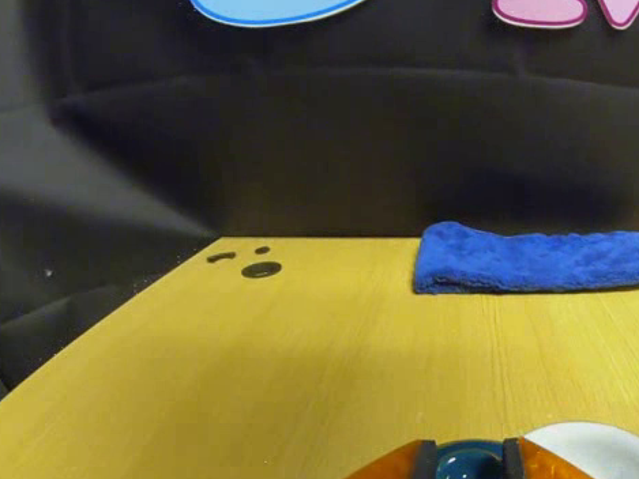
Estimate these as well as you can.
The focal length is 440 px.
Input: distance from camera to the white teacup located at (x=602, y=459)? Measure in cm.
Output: 16.0 centimeters or so.
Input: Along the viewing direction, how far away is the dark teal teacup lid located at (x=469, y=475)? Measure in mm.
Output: Around 112 millimeters.
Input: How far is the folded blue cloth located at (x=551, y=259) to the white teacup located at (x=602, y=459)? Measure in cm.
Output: I get 41.3 centimeters.
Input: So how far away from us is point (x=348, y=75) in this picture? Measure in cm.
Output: Roughly 55.6 centimeters.
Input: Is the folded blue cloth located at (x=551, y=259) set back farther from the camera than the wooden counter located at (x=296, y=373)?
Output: Yes
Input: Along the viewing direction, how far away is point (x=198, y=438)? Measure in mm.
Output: 292 millimeters from the camera.
